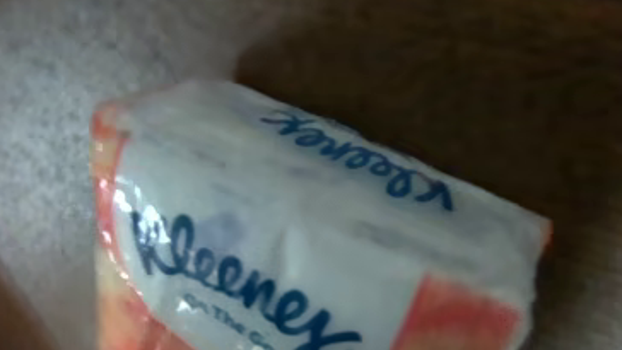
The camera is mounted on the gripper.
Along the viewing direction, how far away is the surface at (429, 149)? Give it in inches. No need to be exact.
~3 in

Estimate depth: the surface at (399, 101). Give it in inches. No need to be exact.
~3 in

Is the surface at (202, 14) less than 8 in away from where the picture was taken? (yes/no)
yes

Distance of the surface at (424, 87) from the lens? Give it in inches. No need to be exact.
~3 in

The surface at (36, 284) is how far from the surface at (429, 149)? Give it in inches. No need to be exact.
~4 in

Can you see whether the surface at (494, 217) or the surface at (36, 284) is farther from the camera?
the surface at (36, 284)

